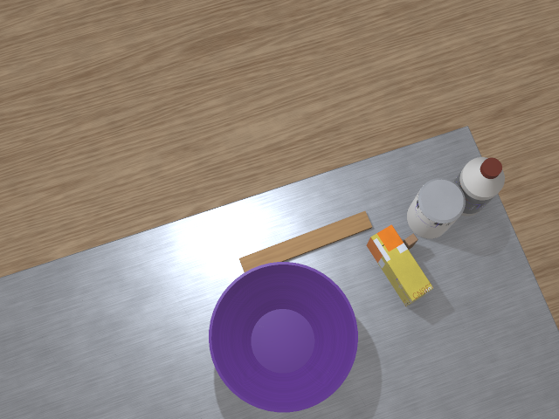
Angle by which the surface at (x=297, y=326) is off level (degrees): 0
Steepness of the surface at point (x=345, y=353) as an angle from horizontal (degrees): 59
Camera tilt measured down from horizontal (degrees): 74
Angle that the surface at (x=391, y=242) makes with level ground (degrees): 0
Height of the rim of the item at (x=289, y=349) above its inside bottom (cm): 8.4
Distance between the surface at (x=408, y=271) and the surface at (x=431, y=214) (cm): 10.0
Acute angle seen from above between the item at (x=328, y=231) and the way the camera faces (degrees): 68
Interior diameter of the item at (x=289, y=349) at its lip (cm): 21.7
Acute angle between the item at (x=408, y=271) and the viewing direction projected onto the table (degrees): 32
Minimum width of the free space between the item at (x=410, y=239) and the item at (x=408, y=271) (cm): 0.6
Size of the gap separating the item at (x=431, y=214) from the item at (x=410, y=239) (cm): 1.7
